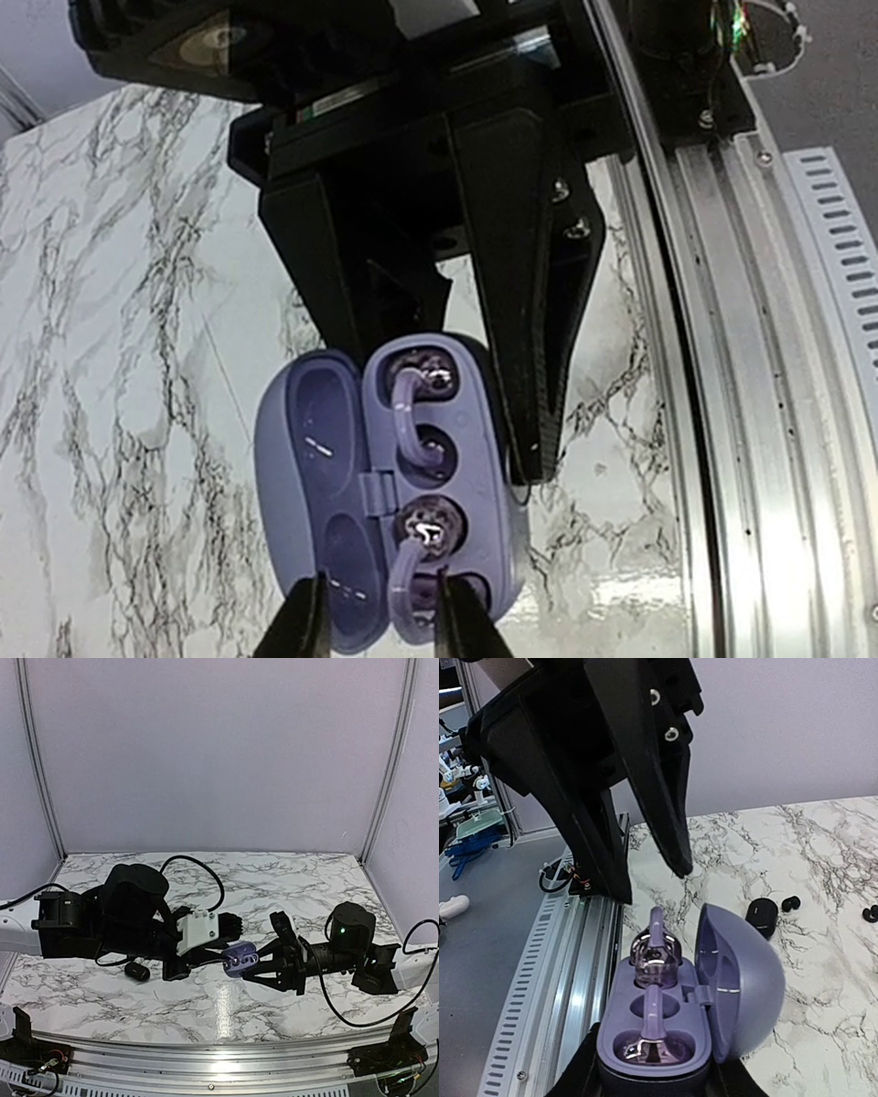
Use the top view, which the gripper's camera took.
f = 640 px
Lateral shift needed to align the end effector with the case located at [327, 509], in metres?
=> left 0.01 m
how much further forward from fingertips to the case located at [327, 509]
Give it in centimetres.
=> 3 cm
